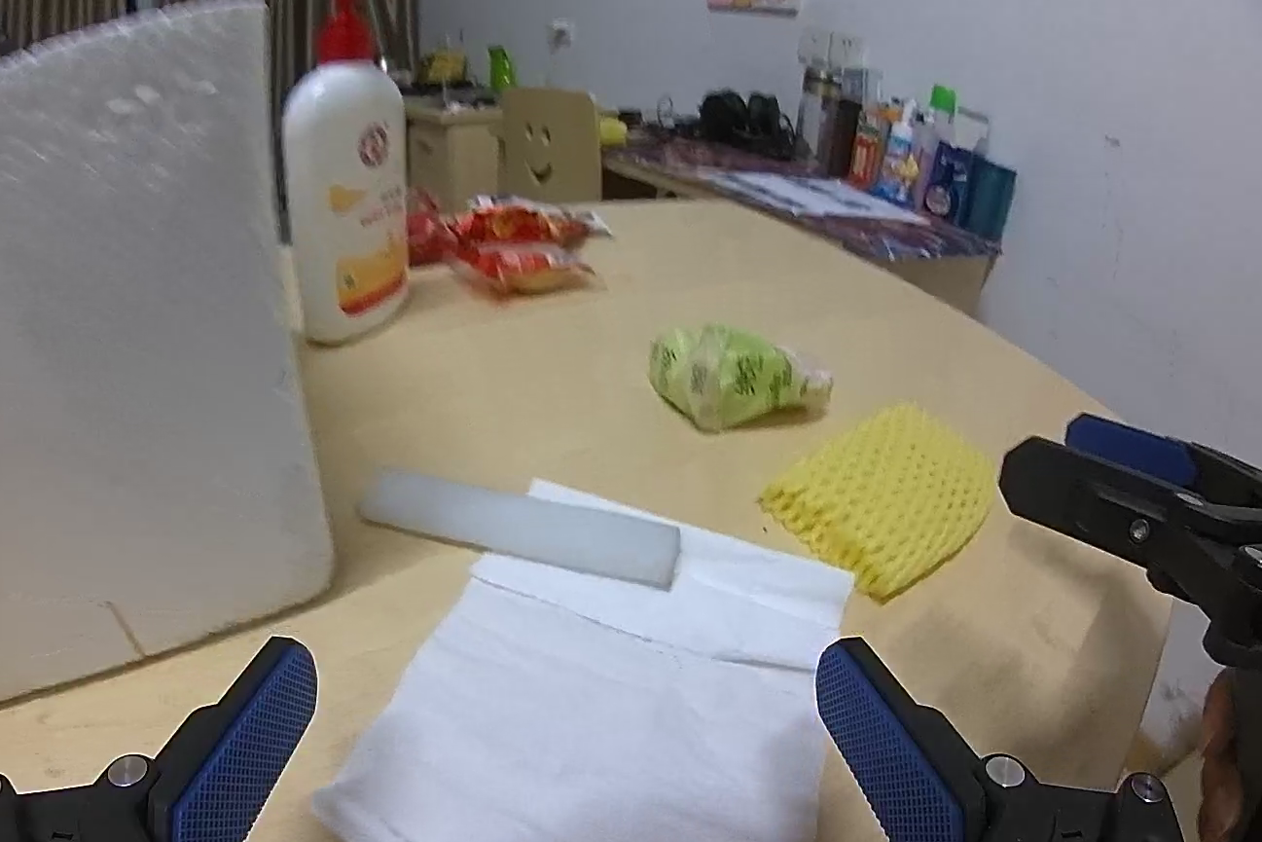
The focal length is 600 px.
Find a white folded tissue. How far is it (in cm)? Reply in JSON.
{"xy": [609, 773], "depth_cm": 13.4}
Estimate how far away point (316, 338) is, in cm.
29.4
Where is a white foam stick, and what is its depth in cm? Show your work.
Position in the image: (522, 527)
Endpoints: (367, 493), (676, 558)
Size in pixels = sqrt((676 - 367)^2 + (558 - 493)^2) = 316 px
Physical size ≈ 10.6 cm
Depth = focal length * physical size / size in pixels = 600 * 10.6 / 316 = 20.1 cm
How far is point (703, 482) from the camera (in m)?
0.230
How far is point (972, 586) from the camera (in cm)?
19.0
